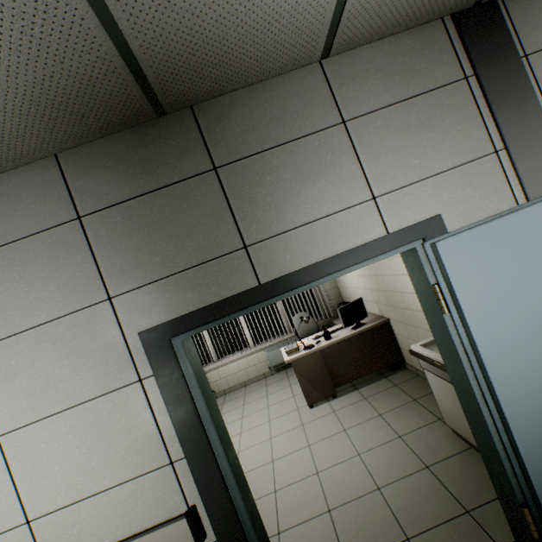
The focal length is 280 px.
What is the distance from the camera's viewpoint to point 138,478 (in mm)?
1529

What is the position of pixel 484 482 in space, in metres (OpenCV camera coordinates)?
(1.75, 1.73, 2.28)

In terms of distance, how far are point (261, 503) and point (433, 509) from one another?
1.66 meters

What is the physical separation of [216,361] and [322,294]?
300 centimetres

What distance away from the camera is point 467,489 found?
7.47 ft

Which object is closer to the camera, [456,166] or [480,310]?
[480,310]

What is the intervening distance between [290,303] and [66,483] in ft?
18.0

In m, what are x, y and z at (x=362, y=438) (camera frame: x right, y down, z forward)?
(1.09, 2.00, 3.31)

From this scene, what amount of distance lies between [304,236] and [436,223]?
30.8 inches

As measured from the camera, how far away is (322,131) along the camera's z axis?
164cm

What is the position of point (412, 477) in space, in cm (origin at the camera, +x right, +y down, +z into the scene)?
(130, 191, 257)

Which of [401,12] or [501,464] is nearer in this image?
[401,12]

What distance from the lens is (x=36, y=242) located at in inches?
60.5

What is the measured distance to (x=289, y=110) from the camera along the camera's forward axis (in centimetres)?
163

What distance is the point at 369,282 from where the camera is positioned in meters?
4.67

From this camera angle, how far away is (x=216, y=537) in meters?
1.52

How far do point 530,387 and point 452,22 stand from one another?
7.22ft

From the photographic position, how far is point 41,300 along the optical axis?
5.02 ft

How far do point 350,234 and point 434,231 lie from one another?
0.49 metres

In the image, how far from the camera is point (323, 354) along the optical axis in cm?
447
